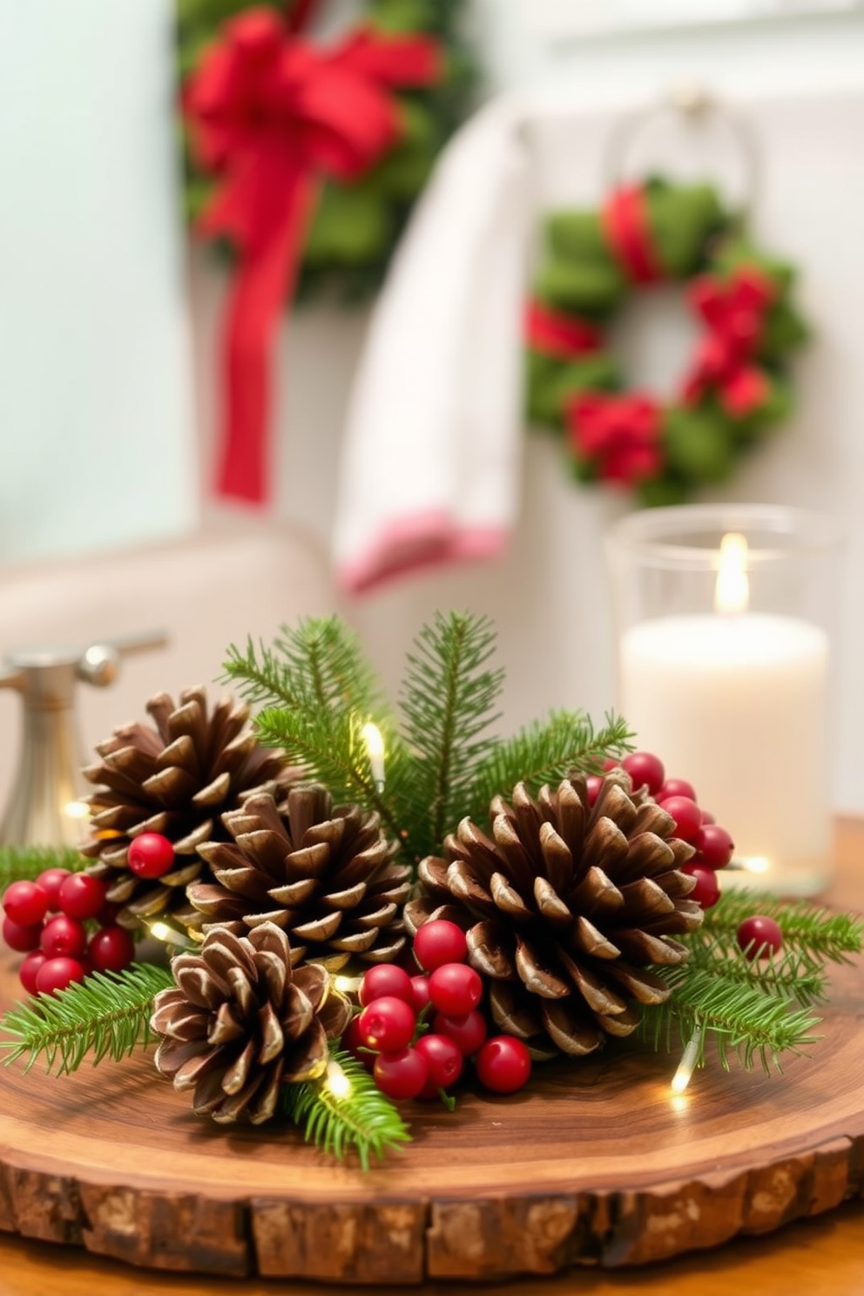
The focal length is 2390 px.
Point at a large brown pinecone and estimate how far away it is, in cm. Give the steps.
Location: (566, 910)
Opposite edges: (566, 780), (569, 1052)
Size in the image = √((569 − 566)² + (1052 − 780)²) = 272 px
Real size ≈ 7.4 cm
Distance = focal length × real size ÷ size in the image = 2390 × 7.4 ÷ 272 = 65.0 cm
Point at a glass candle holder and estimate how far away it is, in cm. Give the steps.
Location: (736, 671)
Opposite edges: (697, 504), (786, 893)
Size in the image = √((786 − 697)² + (893 − 504)²) = 399 px
Real size ≈ 13.3 cm
Distance = focal length × real size ÷ size in the image = 2390 × 13.3 ÷ 399 = 79.7 cm
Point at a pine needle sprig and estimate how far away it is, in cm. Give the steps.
Location: (727, 1019)
Opposite edges: (645, 1009), (818, 1037)
Size in the image = √((818 − 645)² + (1037 − 1009)²) = 175 px
Real size ≈ 4.8 cm
Distance = focal length × real size ÷ size in the image = 2390 × 4.8 ÷ 175 = 65.6 cm
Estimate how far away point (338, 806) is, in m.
0.68
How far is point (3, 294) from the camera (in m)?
1.15
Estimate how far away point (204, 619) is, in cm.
110.2
